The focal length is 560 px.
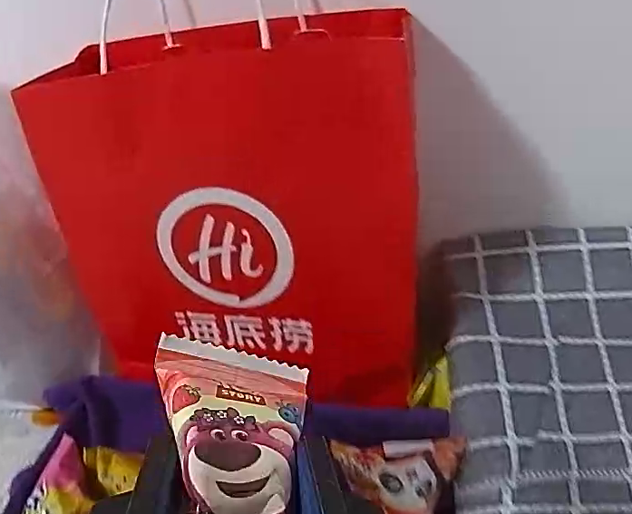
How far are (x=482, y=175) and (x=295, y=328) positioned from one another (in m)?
0.182

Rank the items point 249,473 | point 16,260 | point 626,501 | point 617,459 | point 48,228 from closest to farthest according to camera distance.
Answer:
point 249,473, point 626,501, point 617,459, point 16,260, point 48,228

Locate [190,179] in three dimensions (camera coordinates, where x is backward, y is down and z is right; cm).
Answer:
(-30.4, -4.3, -6.8)

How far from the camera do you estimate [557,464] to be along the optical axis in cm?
29.2

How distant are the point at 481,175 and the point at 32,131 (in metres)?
0.308

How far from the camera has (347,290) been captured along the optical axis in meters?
0.331

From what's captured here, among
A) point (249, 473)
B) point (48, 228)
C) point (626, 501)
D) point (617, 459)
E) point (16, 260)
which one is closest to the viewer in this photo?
point (249, 473)

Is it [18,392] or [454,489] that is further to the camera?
[18,392]

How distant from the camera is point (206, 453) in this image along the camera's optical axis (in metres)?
0.105

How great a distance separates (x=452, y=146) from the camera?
1.291 feet

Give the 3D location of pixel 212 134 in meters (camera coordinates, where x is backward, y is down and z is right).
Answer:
(-0.287, -0.065, -0.053)

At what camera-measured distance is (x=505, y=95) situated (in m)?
0.366

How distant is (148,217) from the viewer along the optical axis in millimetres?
322

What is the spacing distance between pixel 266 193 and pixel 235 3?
14.7cm

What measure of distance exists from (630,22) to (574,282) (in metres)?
0.194

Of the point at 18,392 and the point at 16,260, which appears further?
the point at 18,392

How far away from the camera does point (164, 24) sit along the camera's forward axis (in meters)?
0.360

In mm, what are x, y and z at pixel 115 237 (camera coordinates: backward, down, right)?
(-334, -14, -124)

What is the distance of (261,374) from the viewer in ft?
0.417

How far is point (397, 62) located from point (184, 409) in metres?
0.204

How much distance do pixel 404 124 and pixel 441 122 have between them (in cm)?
12.2

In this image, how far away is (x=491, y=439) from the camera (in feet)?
1.016
